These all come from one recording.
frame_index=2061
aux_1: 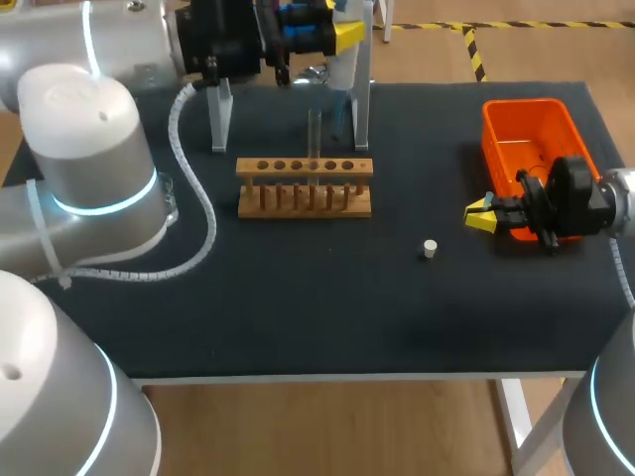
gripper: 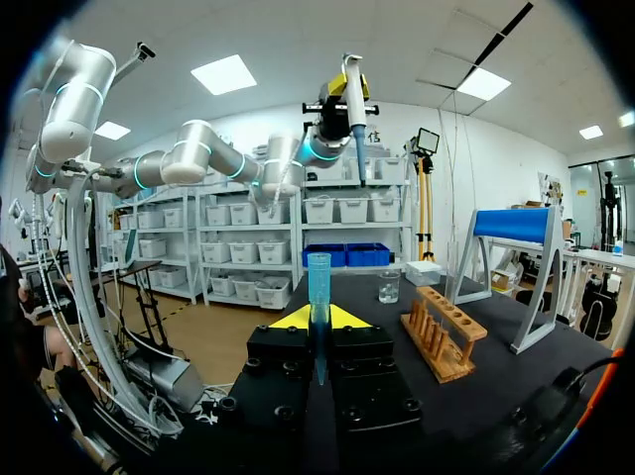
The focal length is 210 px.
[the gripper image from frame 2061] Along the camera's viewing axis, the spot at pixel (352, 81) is 0.25 m out.
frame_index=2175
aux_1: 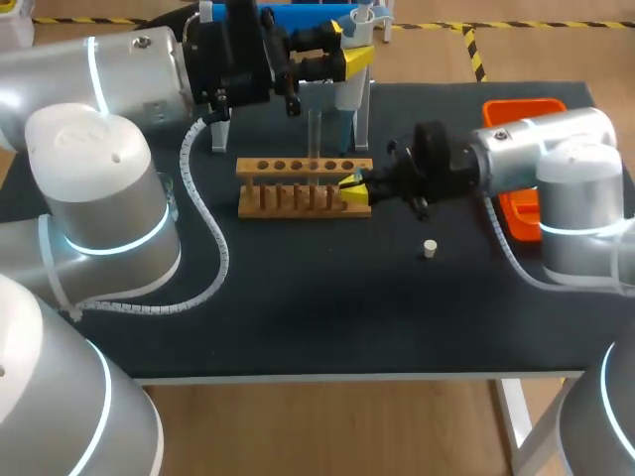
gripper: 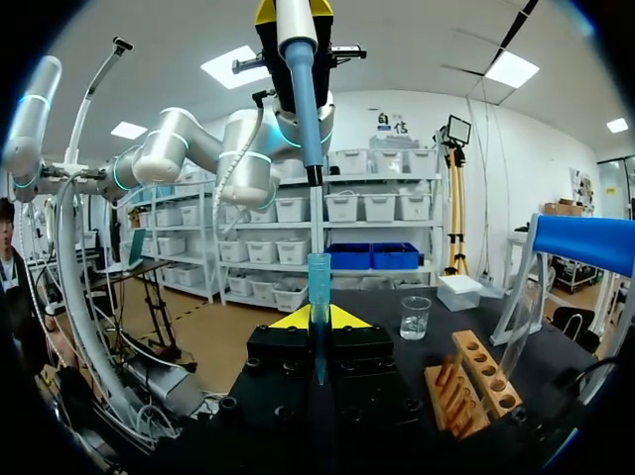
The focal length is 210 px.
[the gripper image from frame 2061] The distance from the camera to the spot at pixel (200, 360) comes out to 1.15 m.
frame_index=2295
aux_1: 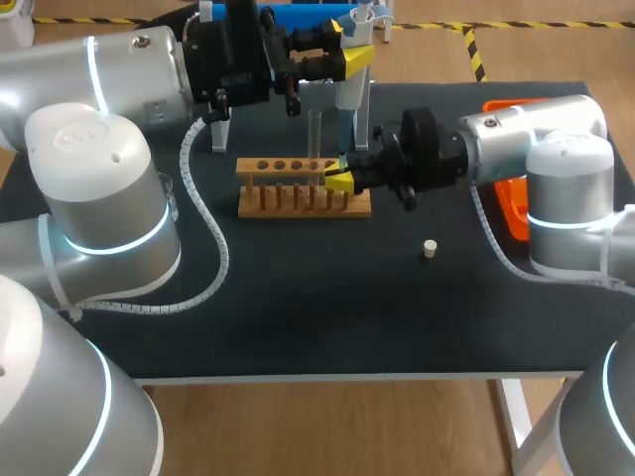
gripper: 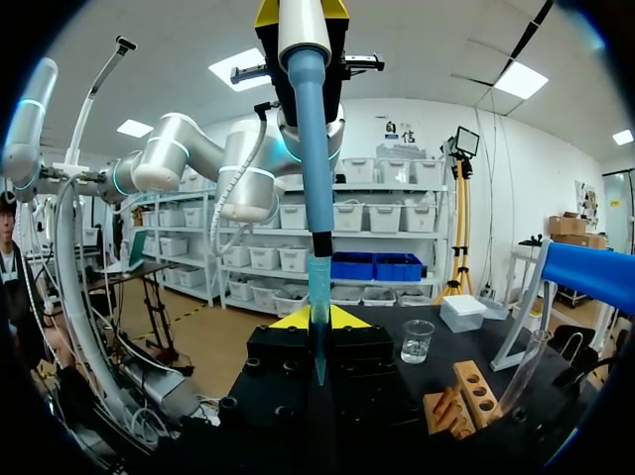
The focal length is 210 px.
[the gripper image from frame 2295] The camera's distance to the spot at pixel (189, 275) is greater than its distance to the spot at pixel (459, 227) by 0.88 m.
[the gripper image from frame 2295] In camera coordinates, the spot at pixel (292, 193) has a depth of 2.31 m.
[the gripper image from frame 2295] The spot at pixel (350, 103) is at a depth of 2.27 m.
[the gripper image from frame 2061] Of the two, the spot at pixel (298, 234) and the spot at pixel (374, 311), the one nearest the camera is the spot at pixel (374, 311).
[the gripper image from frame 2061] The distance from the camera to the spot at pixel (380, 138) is 2.46 m.
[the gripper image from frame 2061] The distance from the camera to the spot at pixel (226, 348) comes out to 1.39 m.
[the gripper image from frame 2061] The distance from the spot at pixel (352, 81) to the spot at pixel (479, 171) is 3.24 m.
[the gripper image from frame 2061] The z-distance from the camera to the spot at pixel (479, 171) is 2.39 m.
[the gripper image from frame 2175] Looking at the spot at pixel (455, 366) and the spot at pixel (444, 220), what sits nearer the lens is the spot at pixel (455, 366).
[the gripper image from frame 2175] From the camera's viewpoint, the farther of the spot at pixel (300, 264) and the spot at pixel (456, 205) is the spot at pixel (300, 264).
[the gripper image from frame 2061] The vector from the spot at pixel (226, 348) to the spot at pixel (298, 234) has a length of 1.25 m.
